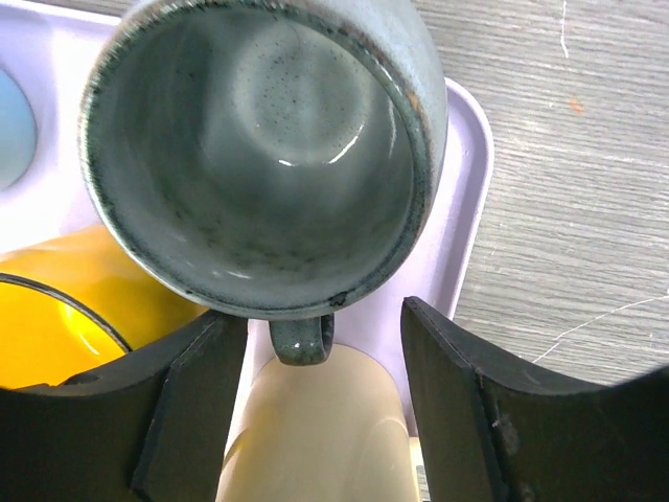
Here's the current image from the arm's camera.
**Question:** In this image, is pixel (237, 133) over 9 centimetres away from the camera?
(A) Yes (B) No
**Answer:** (A) Yes

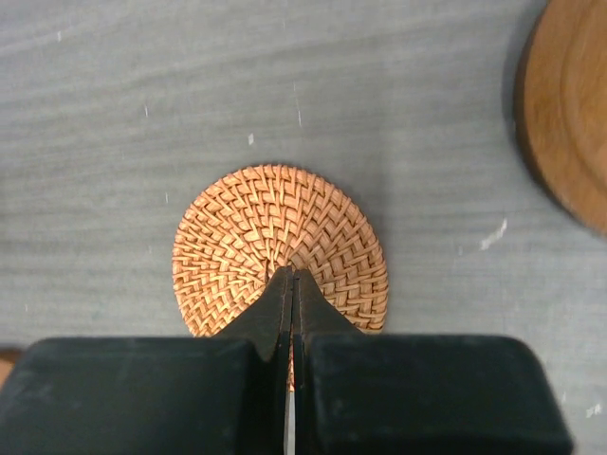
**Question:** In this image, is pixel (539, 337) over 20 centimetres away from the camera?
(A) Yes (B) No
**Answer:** (B) No

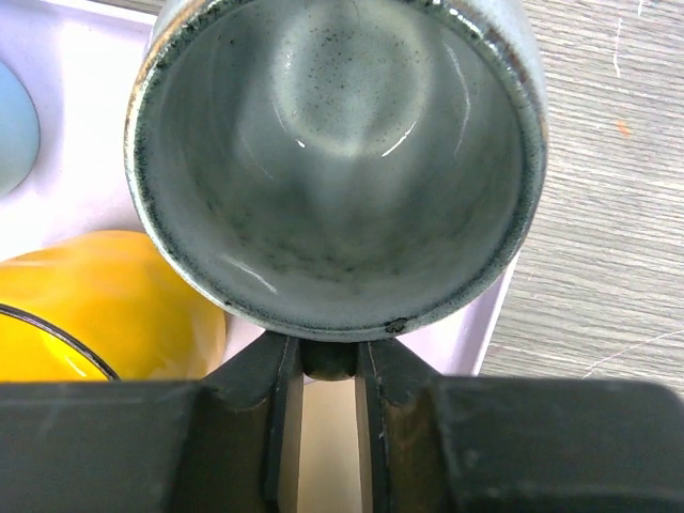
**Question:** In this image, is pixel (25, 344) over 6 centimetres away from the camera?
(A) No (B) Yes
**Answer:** (B) Yes

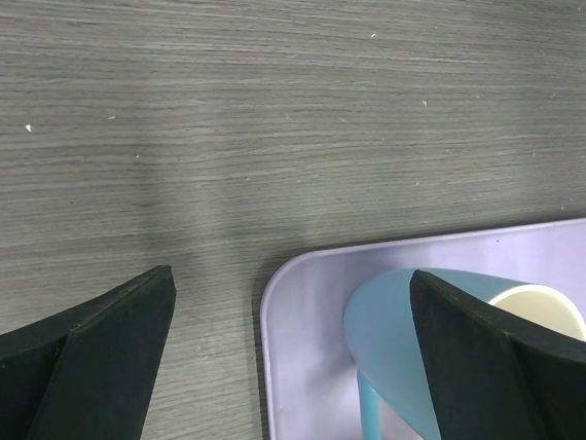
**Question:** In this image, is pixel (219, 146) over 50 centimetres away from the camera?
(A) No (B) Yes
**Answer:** (A) No

